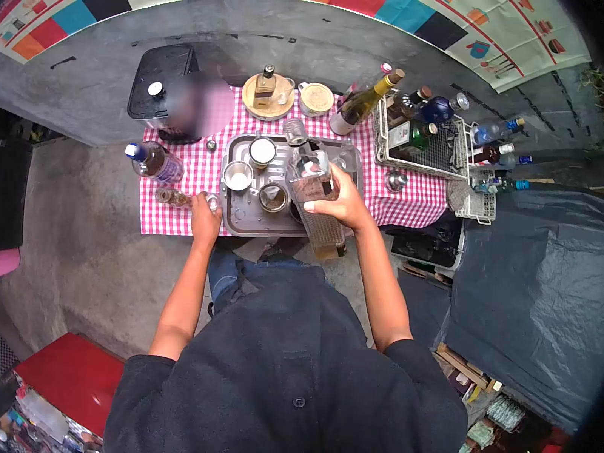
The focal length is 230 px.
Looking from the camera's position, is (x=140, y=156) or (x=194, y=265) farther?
(x=194, y=265)

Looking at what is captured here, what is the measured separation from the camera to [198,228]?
0.514 meters

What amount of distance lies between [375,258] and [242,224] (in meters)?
0.414

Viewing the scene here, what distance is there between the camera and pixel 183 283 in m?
0.423

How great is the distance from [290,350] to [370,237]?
22.8 cm

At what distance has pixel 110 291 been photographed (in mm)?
1153

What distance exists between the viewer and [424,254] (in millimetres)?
1245

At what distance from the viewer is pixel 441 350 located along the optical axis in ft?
3.328

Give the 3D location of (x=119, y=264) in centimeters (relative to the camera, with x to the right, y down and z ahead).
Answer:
(-117.9, 25.1, 116.1)

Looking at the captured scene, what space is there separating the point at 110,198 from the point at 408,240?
192.9cm

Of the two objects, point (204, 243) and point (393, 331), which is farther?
point (204, 243)

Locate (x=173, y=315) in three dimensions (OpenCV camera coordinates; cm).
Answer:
(-23.7, 16.7, 36.2)

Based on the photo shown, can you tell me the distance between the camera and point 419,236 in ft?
3.960

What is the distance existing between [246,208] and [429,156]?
68.1 centimetres

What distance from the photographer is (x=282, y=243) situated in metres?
1.410

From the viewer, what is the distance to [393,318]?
1.227 feet

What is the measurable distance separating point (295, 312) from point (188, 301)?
225mm

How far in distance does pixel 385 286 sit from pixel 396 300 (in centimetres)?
3.7

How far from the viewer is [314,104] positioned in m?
0.623

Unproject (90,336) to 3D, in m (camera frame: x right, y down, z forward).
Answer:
(-1.664, 0.894, 1.111)
